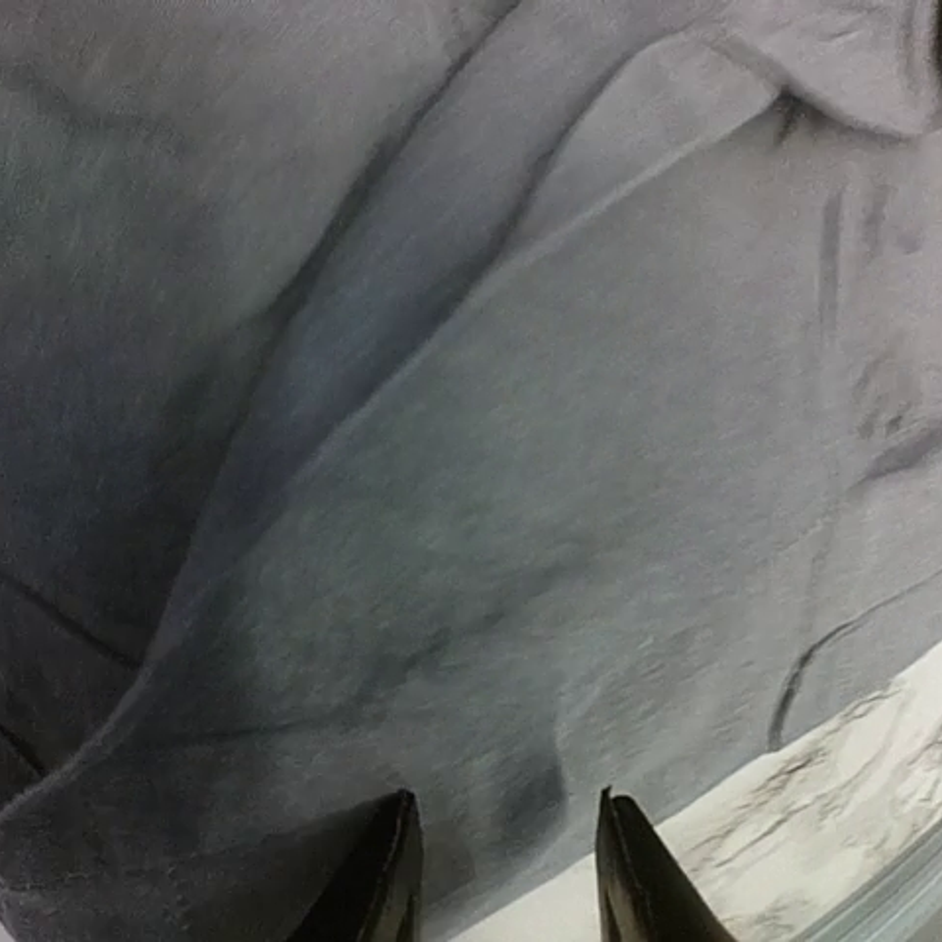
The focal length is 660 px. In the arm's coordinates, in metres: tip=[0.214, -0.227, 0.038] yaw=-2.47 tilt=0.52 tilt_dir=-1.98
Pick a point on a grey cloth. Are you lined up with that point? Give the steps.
Grey cloth: at (483, 407)
Spot straight below the gripper: (462, 770)
Gap right in the image ≈ 0.005 m
Gap up in the image ≈ 0.062 m
Image right, in the arm's axes = (cos(yaw), sin(yaw)) = (cos(-2.47), sin(-2.47)) = (-0.783, -0.622)
Image up, in the arm's axes = (-sin(yaw), cos(yaw)) = (0.622, -0.783)
Move = gap right × image right + gap up × image up = 0.005 × (-0.783, -0.622) + 0.062 × (0.622, -0.783) = (0.035, -0.052) m
Target = tip + move = (0.214, -0.227) + (0.035, -0.052) = (0.249, -0.279) m
Length of the move = √(0.035² + (-0.052)²) = 0.063 m
Lined up (within 0.02 m)? 0.063 ≥ 0.02, so no
